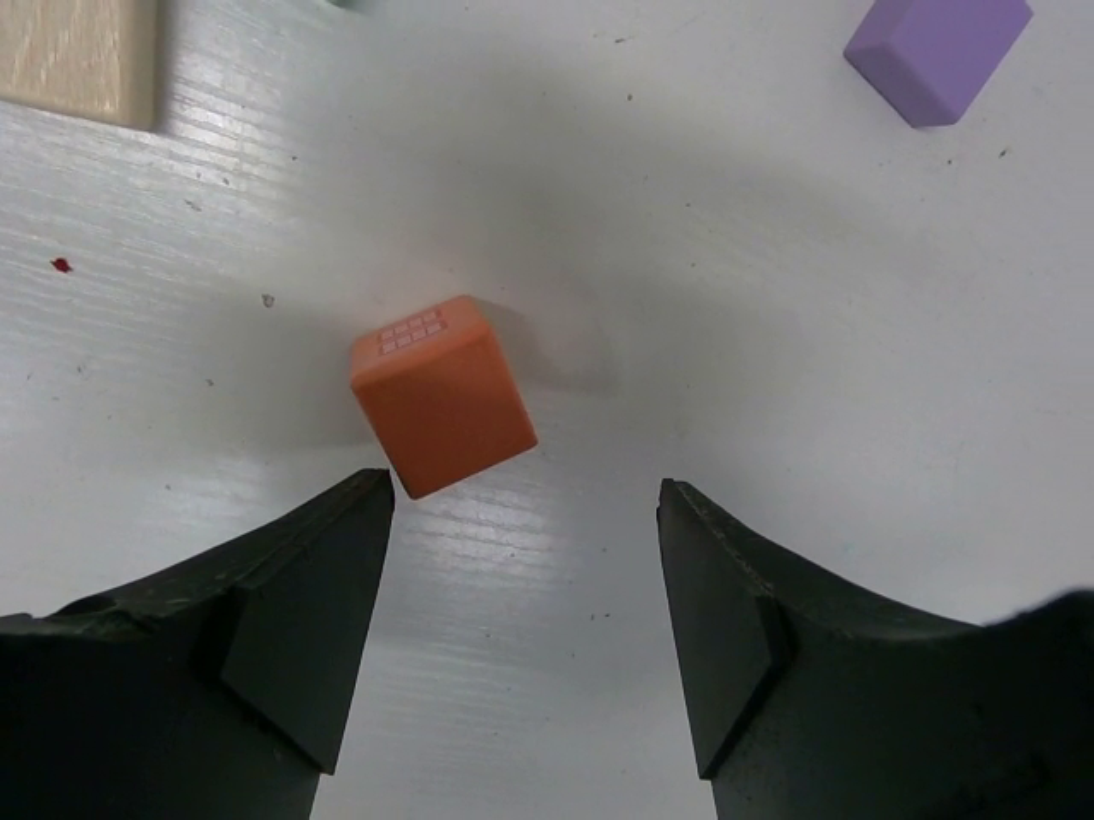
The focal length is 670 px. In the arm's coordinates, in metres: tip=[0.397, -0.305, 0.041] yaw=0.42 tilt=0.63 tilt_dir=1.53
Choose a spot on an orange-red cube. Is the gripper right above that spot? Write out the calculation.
Orange-red cube: at (441, 393)
Going straight down, the gripper lands at: (493, 451)
Error right in the image ≈ -0.017 m
Error up in the image ≈ 0.026 m
Image right, in the arm's axes = (cos(yaw), sin(yaw)) = (cos(0.42), sin(0.42)) = (0.913, 0.408)
Image up, in the arm's axes = (-sin(yaw), cos(yaw)) = (-0.408, 0.913)
Move = error right × image right + error up × image up = -0.017 × (0.913, 0.408) + 0.026 × (-0.408, 0.913) = (-0.026, 0.017) m
Goal = tip + move = (0.397, -0.305) + (-0.026, 0.017) = (0.371, -0.288) m
Length of the move = √((-0.026)² + 0.017²) = 0.031 m
Lined up (within 0.02 m)? 0.031 ≥ 0.02, so no
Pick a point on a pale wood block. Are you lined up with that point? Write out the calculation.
Pale wood block: at (69, 60)
Going straight down, the gripper lands at: (493, 451)
Error right in the image ≈ -0.075 m
Error up in the image ≈ 0.085 m
Image right, in the arm's axes = (cos(yaw), sin(yaw)) = (cos(0.42), sin(0.42)) = (0.913, 0.408)
Image up, in the arm's axes = (-sin(yaw), cos(yaw)) = (-0.408, 0.913)
Move = error right × image right + error up × image up = -0.075 × (0.913, 0.408) + 0.085 × (-0.408, 0.913) = (-0.103, 0.047) m
Goal = tip + move = (0.397, -0.305) + (-0.103, 0.047) = (0.294, -0.258) m
Length of the move = √((-0.103)² + 0.047²) = 0.113 m
Lined up (within 0.02 m)? 0.113 ≥ 0.02, so no
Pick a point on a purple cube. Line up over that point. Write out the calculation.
Purple cube: at (937, 52)
Going straight down, the gripper lands at: (493, 451)
Error right in the image ≈ 0.101 m
Error up in the image ≈ 0.095 m
Image right, in the arm's axes = (cos(yaw), sin(yaw)) = (cos(0.42), sin(0.42)) = (0.913, 0.408)
Image up, in the arm's axes = (-sin(yaw), cos(yaw)) = (-0.408, 0.913)
Move = error right × image right + error up × image up = 0.101 × (0.913, 0.408) + 0.095 × (-0.408, 0.913) = (0.053, 0.128) m
Goal = tip + move = (0.397, -0.305) + (0.053, 0.128) = (0.450, -0.177) m
Length of the move = √(0.053² + 0.128²) = 0.139 m
Already lined up (within 0.02 m)? 0.139 ≥ 0.02, so no
